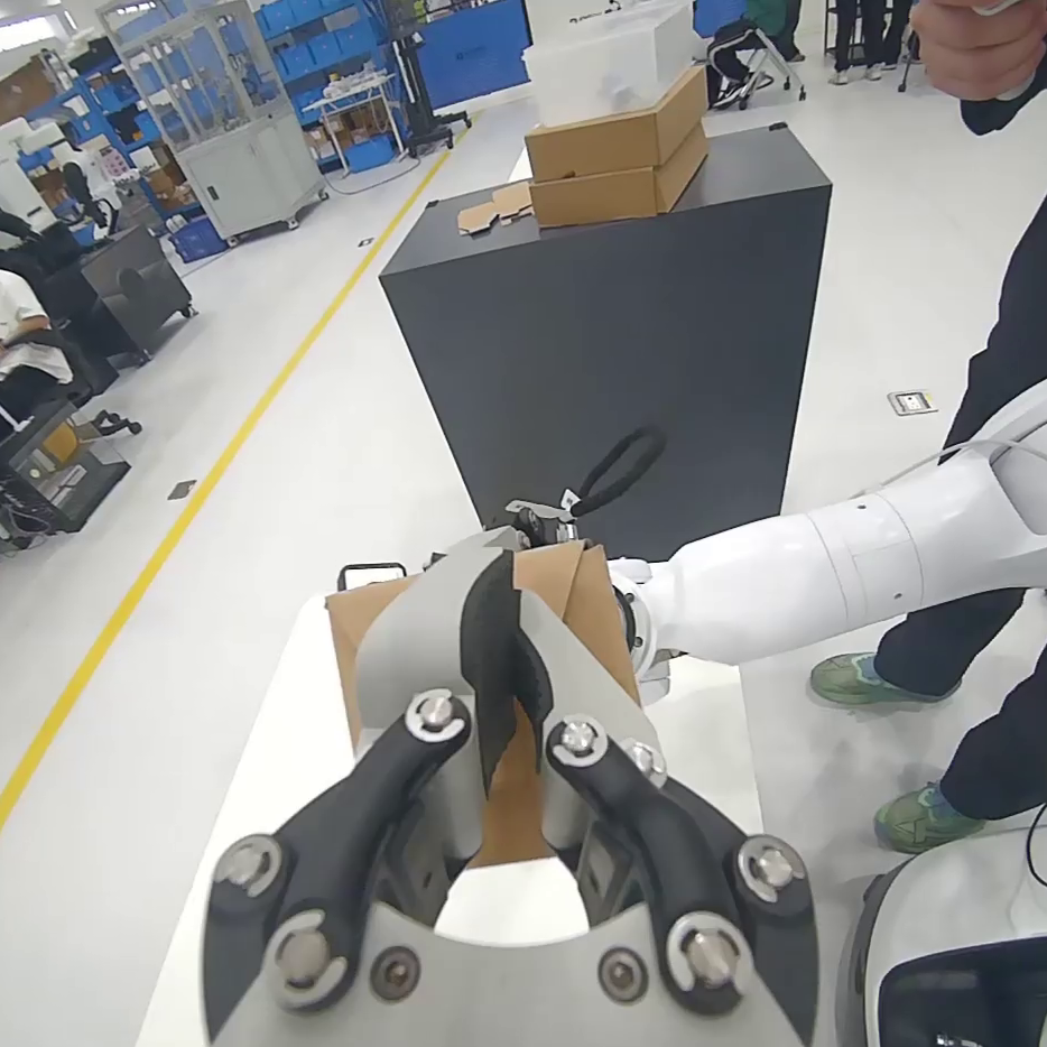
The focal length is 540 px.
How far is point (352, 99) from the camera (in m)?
4.954
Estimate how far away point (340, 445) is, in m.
2.337
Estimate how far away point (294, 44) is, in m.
4.553
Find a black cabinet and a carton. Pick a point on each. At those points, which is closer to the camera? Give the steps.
Black cabinet: pixel (626, 335), depth ≈ 96.7 cm
Carton: pixel (589, 613), depth ≈ 13.7 cm
Compare the depths: 13.7 < 96.7
Closer to the camera: carton
